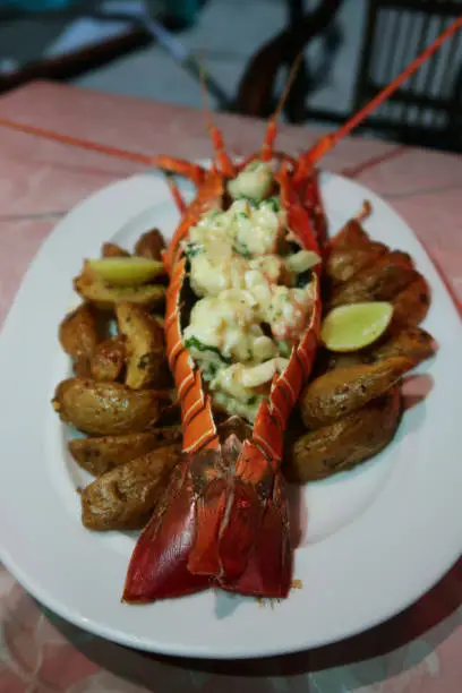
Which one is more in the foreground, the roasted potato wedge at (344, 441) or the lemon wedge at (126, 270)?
The roasted potato wedge.
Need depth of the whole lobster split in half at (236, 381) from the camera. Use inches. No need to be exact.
Approx. 21 in.
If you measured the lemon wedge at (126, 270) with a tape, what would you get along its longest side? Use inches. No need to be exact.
Approx. 2 in.
